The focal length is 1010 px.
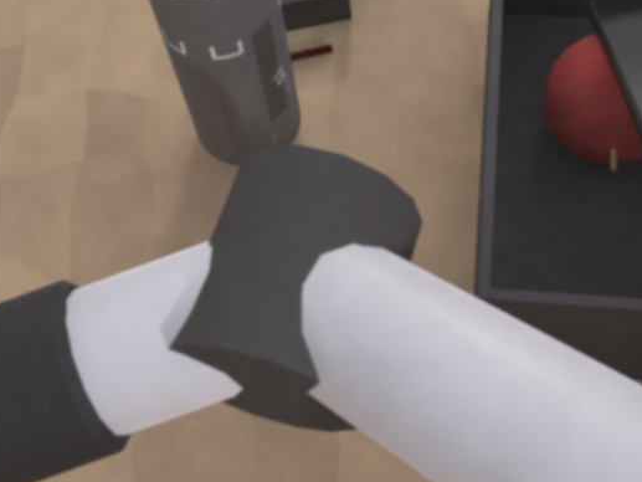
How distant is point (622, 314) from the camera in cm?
37.4

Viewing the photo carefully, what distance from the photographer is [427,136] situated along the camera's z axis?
0.499m

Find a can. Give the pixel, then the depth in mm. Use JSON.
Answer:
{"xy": [221, 22], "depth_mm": 399}

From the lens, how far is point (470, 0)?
21.08 inches

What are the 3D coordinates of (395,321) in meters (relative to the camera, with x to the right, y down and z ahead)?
(0.021, 0.022, 0.278)

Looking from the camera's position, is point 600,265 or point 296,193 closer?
point 296,193

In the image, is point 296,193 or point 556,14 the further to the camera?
point 556,14

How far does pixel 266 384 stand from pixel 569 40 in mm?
290

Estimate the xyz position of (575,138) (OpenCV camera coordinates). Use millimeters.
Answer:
(114, -46, 449)

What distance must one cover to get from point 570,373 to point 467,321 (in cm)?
3.3

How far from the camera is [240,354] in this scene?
0.960ft

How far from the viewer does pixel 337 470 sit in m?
0.427

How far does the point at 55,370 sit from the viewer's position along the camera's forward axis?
0.307 metres

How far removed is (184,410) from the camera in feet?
1.073

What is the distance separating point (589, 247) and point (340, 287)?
0.204m

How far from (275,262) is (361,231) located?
0.097 ft

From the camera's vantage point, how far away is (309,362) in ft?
0.961
